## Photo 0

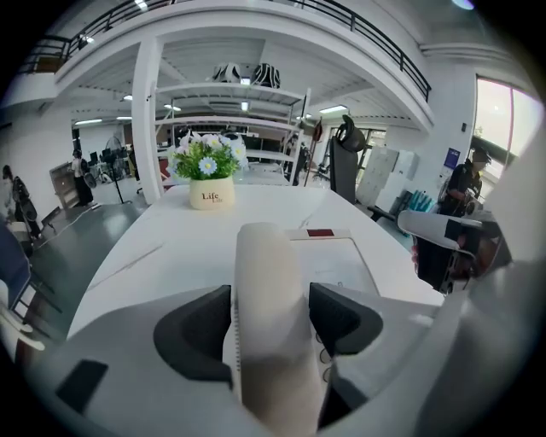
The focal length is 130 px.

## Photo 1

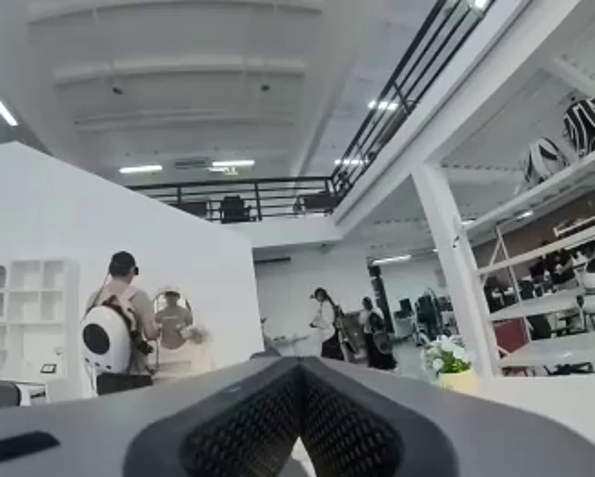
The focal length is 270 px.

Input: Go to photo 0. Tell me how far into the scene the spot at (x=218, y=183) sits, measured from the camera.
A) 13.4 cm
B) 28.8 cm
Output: B)
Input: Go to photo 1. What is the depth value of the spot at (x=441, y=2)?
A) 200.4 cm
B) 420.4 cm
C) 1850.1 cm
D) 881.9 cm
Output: A)
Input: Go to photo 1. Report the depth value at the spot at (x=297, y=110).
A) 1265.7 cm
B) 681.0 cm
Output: B)
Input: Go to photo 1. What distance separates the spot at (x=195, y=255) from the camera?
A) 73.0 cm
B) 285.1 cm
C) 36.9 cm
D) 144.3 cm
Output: B)
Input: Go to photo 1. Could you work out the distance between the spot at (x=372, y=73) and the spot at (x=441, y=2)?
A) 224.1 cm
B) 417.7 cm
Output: B)
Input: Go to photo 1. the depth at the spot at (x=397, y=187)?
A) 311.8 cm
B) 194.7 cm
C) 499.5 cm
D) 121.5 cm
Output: A)
